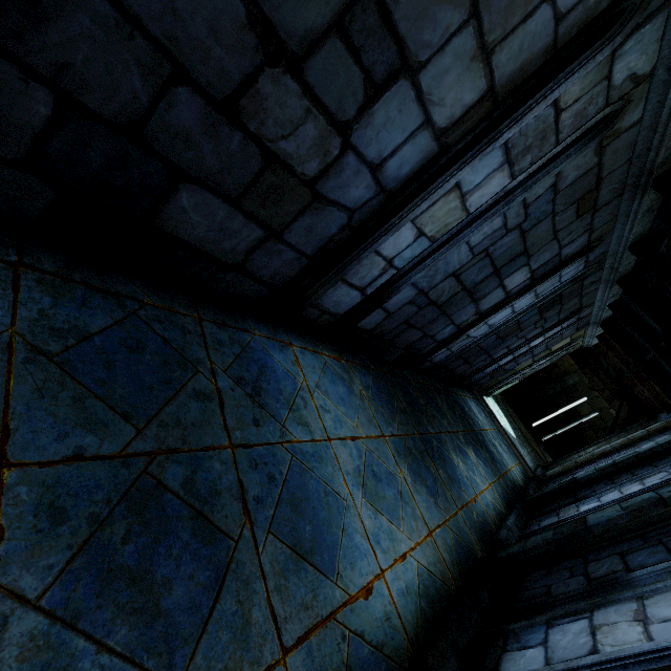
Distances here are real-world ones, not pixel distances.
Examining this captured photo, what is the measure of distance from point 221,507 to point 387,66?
2.70 m

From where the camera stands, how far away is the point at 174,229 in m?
2.29

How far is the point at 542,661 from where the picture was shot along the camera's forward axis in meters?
2.05

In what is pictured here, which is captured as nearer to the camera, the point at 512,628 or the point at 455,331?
the point at 512,628

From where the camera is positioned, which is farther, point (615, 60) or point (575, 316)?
point (575, 316)

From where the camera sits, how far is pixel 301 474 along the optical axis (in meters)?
2.45

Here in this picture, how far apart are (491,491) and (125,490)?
6148 mm

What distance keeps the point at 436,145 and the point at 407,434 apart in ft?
11.1

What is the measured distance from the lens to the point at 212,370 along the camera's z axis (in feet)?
7.79

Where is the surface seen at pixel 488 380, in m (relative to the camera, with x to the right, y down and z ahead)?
(4.90, 1.43, 10.78)

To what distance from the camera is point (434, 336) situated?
582 centimetres

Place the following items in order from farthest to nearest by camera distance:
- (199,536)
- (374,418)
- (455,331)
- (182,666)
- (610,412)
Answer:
1. (610,412)
2. (455,331)
3. (374,418)
4. (199,536)
5. (182,666)

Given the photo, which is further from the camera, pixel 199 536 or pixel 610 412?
pixel 610 412

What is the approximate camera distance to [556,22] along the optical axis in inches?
85.6

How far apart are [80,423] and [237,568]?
103cm

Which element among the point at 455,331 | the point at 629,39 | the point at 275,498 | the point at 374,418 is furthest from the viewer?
the point at 455,331

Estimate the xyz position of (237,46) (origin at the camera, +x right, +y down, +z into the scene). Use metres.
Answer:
(-0.48, -1.42, 1.64)

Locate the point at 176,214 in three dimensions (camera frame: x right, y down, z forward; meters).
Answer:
(-1.05, -0.80, 2.21)

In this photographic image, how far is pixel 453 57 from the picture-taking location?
2094 millimetres

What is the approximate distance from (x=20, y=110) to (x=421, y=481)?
4.42 meters

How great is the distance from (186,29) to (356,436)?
3191 millimetres

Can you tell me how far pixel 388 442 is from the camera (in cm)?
388

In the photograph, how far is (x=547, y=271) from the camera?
17.9ft
